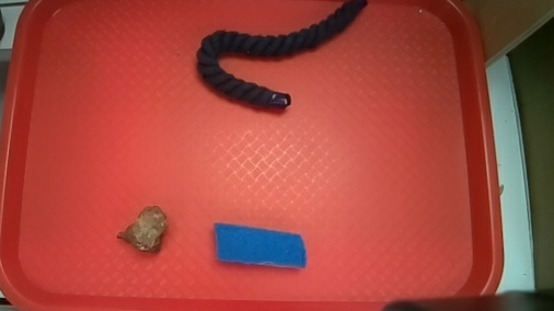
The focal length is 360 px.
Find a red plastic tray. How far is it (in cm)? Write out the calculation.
Location: (477, 160)
Opposite edges: (0, 146), (493, 151)
Apparent span = sqrt((493 - 0)**2 + (151 - 146)**2) = 493 px
Real span ~ 40.7 cm
Distance = focal length * real span / apparent span = 360 * 40.7 / 493 = 29.7 cm
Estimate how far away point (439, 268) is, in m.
0.293
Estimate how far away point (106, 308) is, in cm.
27.1
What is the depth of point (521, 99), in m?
0.320
